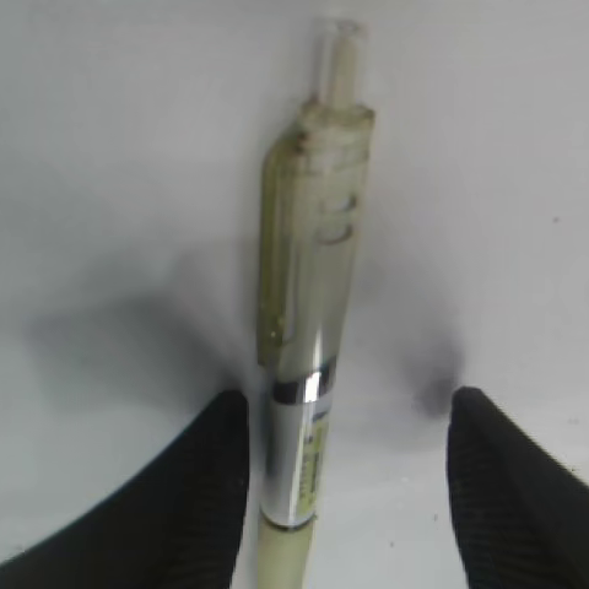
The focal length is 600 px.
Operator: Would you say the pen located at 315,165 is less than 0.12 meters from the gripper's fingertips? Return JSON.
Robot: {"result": true}
